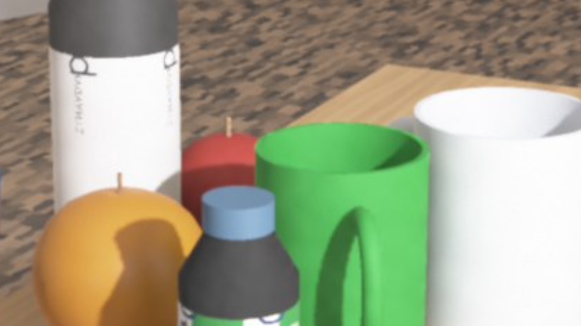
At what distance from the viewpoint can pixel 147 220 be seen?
2.849ft

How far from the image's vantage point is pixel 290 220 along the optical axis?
84.7 cm

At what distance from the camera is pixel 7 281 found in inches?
114.95

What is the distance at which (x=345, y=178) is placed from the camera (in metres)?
0.833

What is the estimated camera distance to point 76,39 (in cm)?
94.1

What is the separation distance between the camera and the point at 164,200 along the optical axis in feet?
2.914

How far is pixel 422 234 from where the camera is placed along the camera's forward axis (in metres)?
0.866

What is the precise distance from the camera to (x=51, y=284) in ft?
2.848

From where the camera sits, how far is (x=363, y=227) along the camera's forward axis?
81.7 centimetres

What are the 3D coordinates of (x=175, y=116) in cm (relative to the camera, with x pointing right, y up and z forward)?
(-5.9, 2.4, 97.3)
